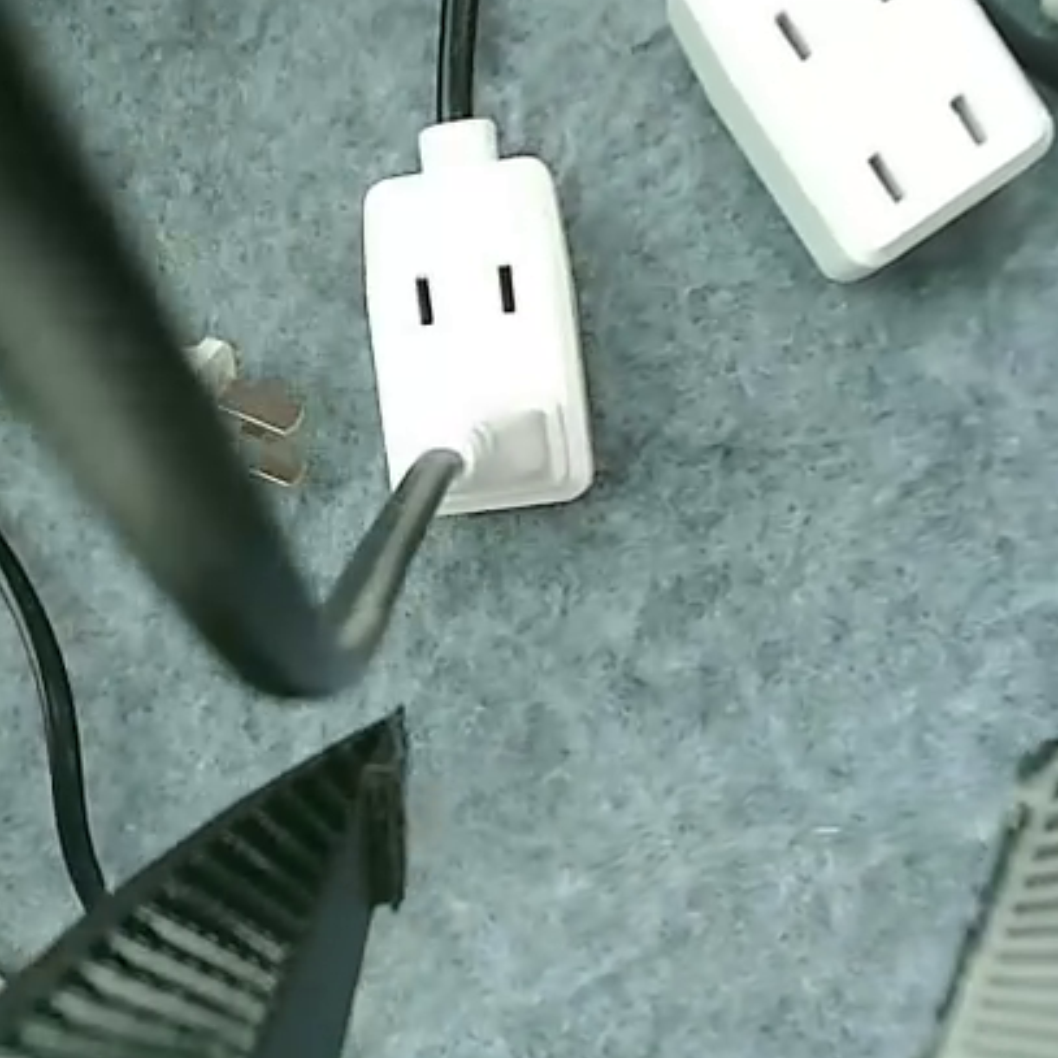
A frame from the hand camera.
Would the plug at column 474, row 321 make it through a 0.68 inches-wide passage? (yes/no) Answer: No
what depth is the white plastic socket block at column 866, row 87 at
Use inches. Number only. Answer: 5.9
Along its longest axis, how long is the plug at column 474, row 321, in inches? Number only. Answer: 2.2
